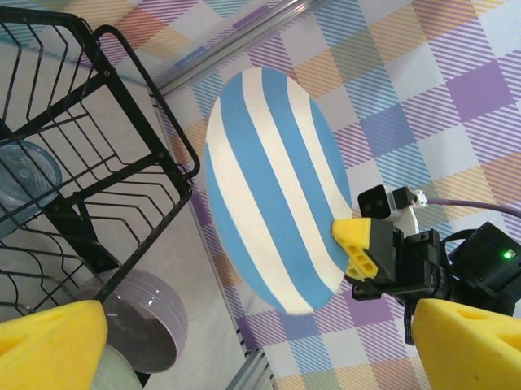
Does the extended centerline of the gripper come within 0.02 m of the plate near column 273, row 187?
nope
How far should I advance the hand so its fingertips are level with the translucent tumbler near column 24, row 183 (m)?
0.197 m
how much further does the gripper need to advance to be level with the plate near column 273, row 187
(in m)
0.153 m
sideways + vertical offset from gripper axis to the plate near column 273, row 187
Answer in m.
right by 0.013 m / down by 0.028 m
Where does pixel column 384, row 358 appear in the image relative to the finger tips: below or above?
below
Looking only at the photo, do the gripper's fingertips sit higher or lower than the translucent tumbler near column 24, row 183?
lower
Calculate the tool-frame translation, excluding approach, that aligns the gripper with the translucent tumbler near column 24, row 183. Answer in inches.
left by 8.3 in / down by 1.7 in
